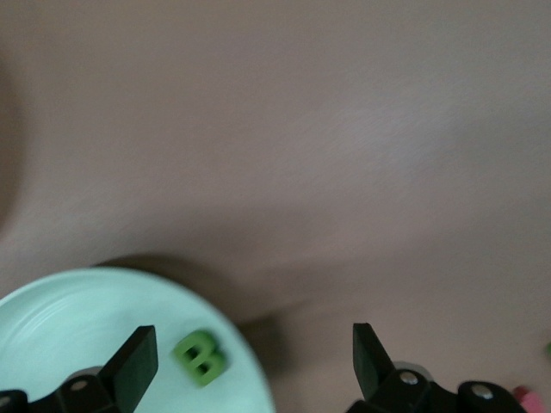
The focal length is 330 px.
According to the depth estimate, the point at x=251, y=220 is 21 cm from the camera.
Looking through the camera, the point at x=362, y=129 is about 21 cm away.
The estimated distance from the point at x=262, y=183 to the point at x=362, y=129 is 7 cm.
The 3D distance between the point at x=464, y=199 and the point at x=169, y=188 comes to 19 cm.
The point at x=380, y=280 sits 21 cm from the camera.
